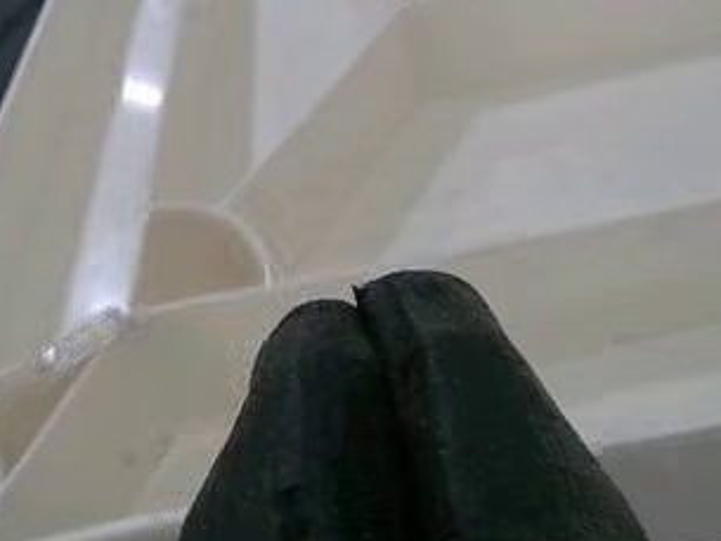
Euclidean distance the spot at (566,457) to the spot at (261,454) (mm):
22
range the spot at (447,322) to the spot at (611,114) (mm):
166
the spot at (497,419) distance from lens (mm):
70
